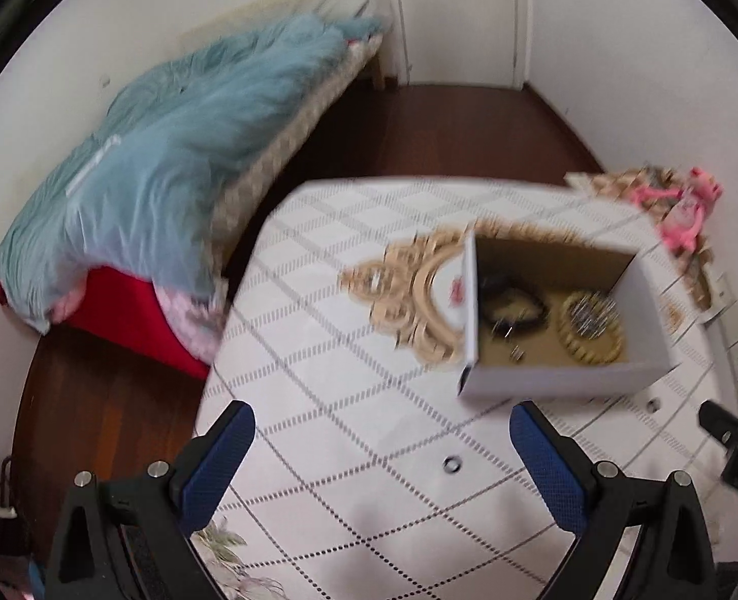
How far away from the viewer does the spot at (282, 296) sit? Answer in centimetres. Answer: Close to 32.4 centimetres.
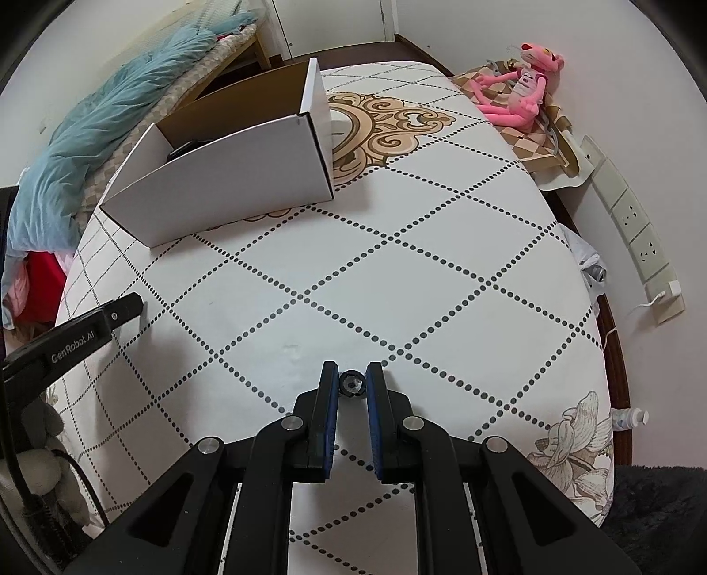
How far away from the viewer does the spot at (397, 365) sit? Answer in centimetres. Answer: Close to 13.0 centimetres.
